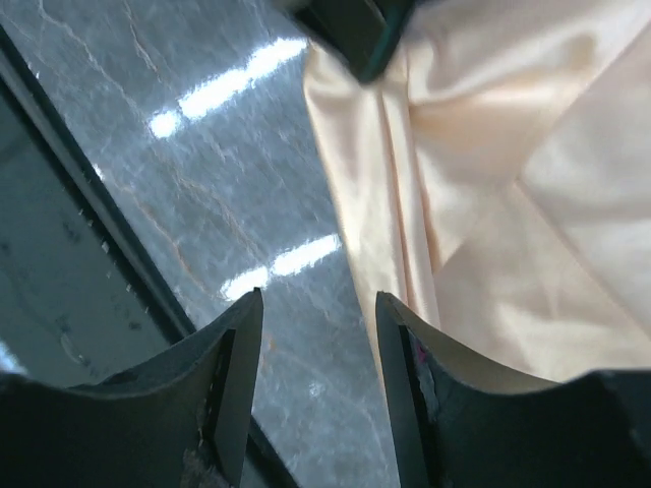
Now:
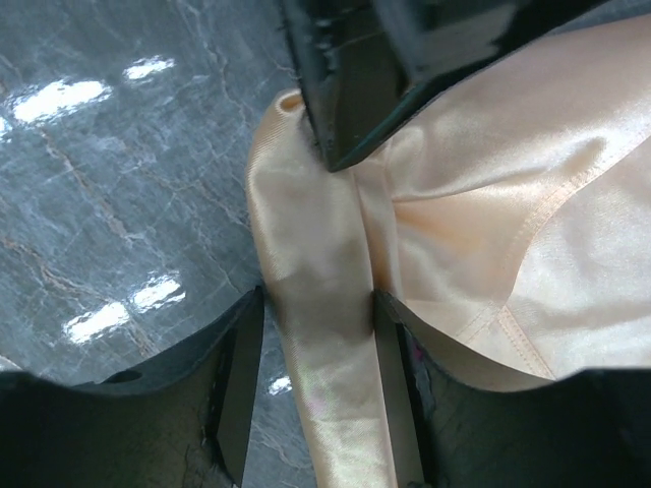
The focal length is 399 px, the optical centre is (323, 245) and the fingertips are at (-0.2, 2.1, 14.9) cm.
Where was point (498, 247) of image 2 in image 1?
[511, 145]
